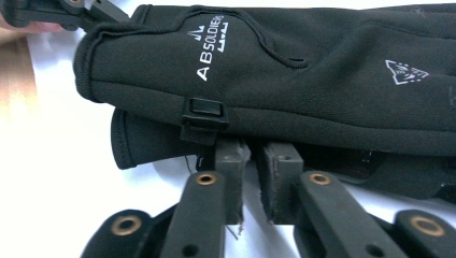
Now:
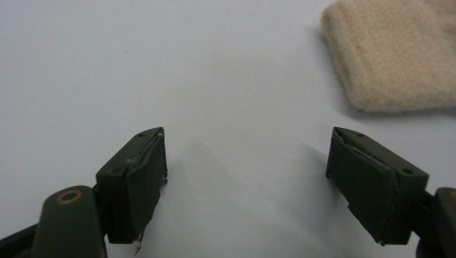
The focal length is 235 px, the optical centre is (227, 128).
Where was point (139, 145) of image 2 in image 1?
on the gripper
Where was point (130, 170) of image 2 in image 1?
on the gripper
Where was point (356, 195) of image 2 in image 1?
on the gripper
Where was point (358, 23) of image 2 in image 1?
out of view
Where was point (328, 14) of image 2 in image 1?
out of view
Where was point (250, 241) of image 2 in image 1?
out of view
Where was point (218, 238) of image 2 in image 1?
out of view
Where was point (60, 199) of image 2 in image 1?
on the gripper
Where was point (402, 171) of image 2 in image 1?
on the gripper
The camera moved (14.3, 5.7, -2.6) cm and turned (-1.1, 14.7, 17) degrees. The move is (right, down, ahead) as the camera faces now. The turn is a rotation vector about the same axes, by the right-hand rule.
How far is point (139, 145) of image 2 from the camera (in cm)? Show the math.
Match in image 1: it moves with the camera, so can't triangulate
Depth by eye ≈ 7.7 cm
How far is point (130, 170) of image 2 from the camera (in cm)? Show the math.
Match in image 1: it moves with the camera, so can't triangulate
Depth by eye ≈ 6.5 cm
